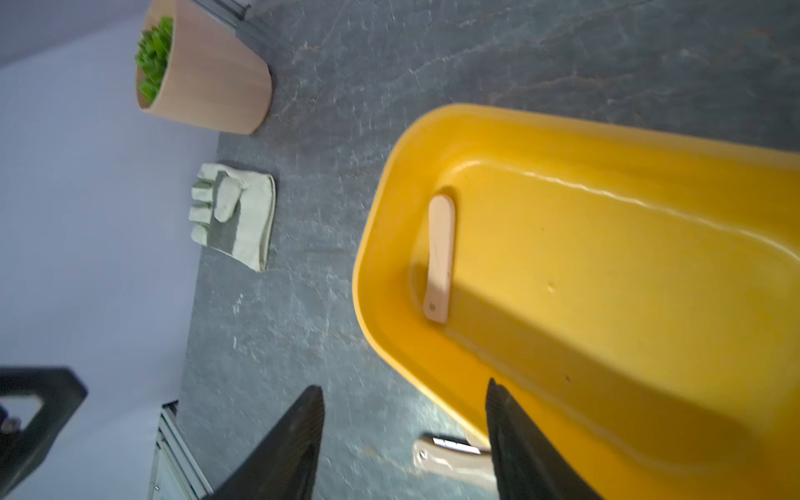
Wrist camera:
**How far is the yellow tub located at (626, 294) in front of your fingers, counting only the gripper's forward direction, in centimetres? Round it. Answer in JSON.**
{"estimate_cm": 8}

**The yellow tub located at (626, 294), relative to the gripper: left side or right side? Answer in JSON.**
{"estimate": "right"}

